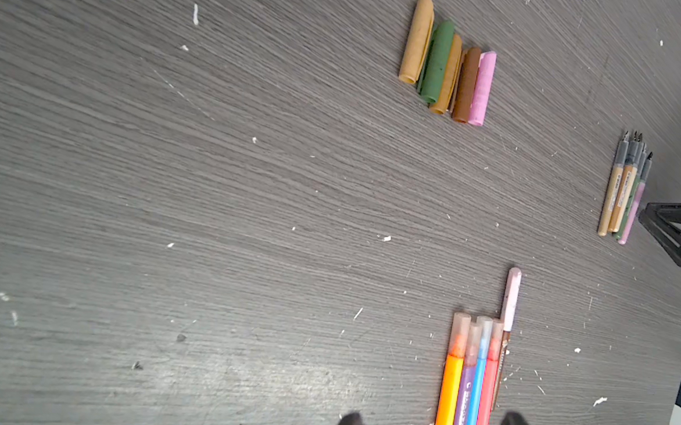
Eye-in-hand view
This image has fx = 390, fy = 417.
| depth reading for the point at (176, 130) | 244 mm. |
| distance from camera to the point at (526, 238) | 370 mm. |
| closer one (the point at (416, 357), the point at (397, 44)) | The point at (397, 44). |
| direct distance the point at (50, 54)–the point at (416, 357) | 296 mm. |
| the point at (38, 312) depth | 233 mm. |
